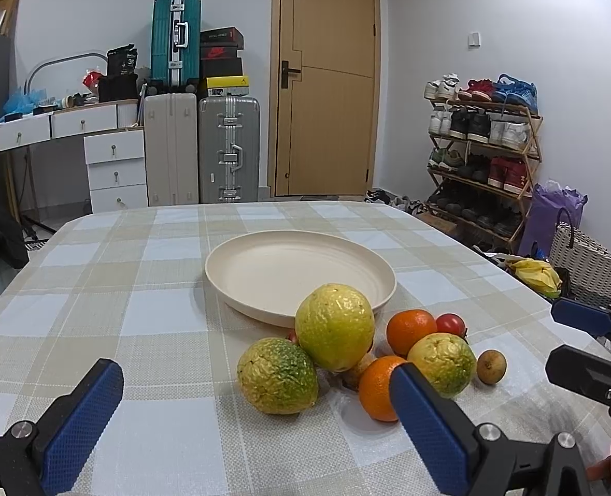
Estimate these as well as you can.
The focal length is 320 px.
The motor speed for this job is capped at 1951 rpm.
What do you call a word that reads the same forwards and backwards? A palindrome
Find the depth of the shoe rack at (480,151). 82.4 in
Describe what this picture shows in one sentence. A robot gripper reaches over a table with a checked cloth, where assorted fruit sits in front of a round cream plate, with suitcases, a wooden door and a shoe rack in the background.
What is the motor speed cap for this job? 1951 rpm
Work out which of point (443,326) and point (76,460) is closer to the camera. point (76,460)
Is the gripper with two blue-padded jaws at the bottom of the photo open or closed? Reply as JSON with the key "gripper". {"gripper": "open"}
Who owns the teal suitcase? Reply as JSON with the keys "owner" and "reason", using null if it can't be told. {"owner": null, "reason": "The photo can't show who owns the suitcase."}
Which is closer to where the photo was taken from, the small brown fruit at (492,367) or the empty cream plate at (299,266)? the small brown fruit
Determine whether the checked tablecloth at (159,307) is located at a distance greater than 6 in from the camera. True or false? true
